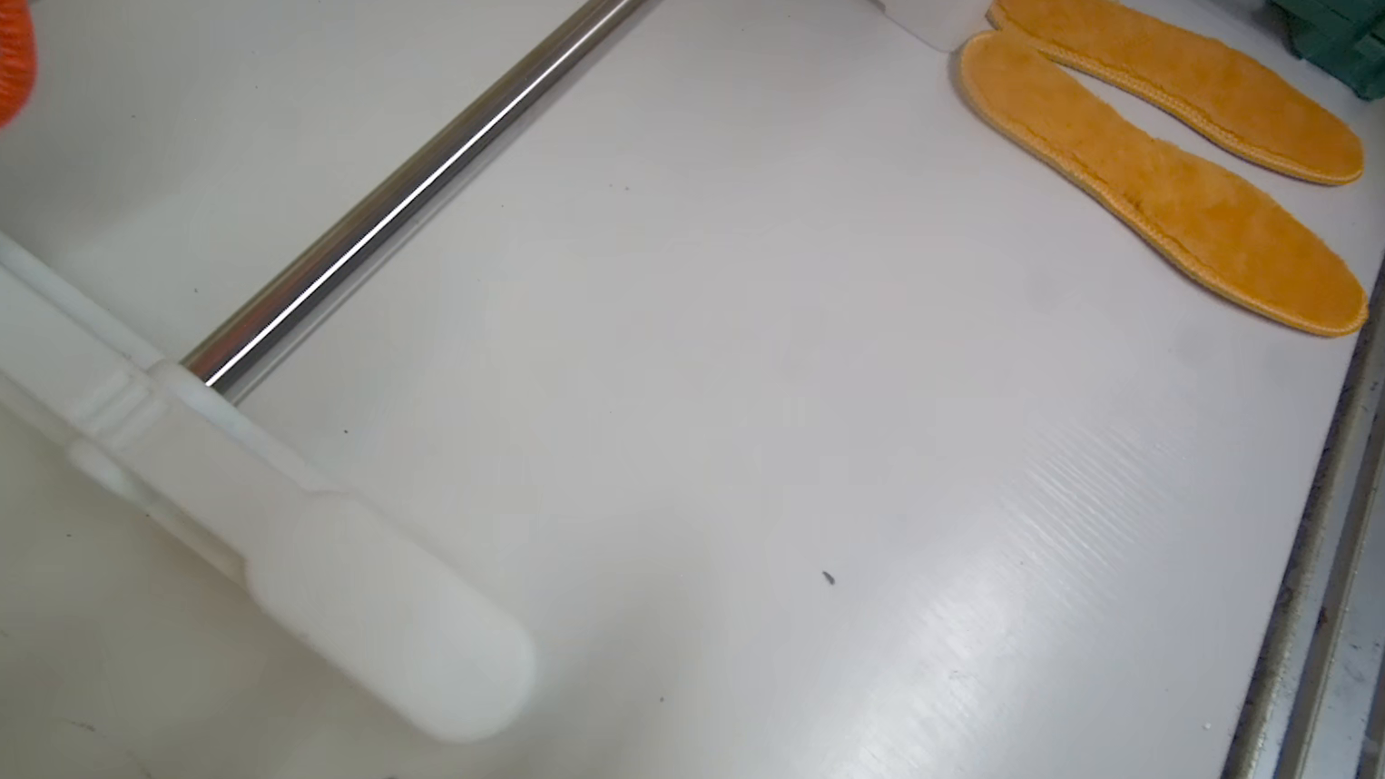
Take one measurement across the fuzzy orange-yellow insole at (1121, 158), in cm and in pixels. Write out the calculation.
Physical size ~ 23.8 cm
Edges: (963, 46), (1357, 327)
Size in the image = sqrt((1357 - 963)**2 + (327 - 46)**2) = 484 px
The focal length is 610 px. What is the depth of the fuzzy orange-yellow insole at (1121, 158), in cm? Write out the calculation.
Distance from the camera = focal length * physical size / size in the image = 610 * 23.8 / 484 = 30.0 cm
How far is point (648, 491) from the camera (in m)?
0.210
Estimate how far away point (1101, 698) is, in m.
0.219
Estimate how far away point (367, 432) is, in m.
0.198
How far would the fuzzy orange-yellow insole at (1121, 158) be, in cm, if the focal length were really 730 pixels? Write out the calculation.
Distance from the camera = focal length * physical size / size in the image = 730 * 23.8 / 484 = 35.9 cm
